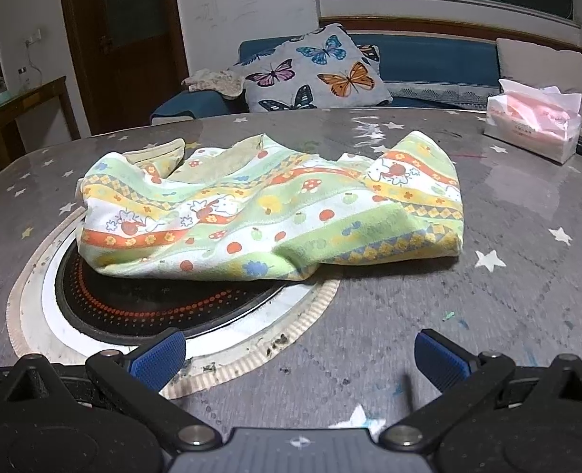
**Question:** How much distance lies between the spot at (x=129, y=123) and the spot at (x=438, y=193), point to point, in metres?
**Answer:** 2.44

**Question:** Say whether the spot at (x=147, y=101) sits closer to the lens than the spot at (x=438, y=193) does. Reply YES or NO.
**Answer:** NO

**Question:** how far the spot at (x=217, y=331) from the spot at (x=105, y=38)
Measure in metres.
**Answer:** 2.55

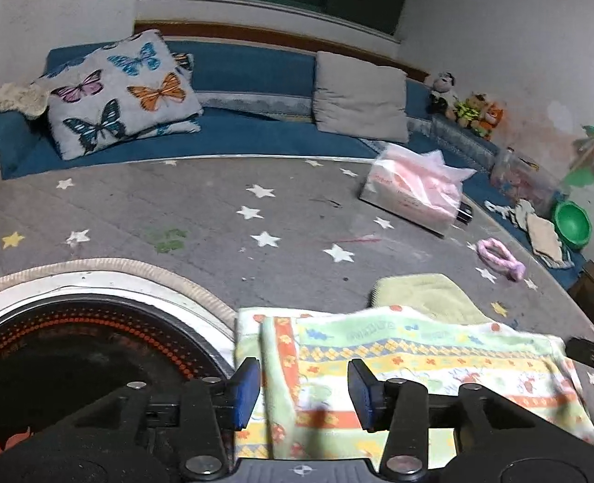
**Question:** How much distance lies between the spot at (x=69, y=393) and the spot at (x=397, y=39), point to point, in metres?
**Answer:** 3.18

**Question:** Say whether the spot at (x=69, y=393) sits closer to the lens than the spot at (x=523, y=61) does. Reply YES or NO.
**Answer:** YES

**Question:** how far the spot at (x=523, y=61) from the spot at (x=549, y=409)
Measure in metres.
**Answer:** 2.23

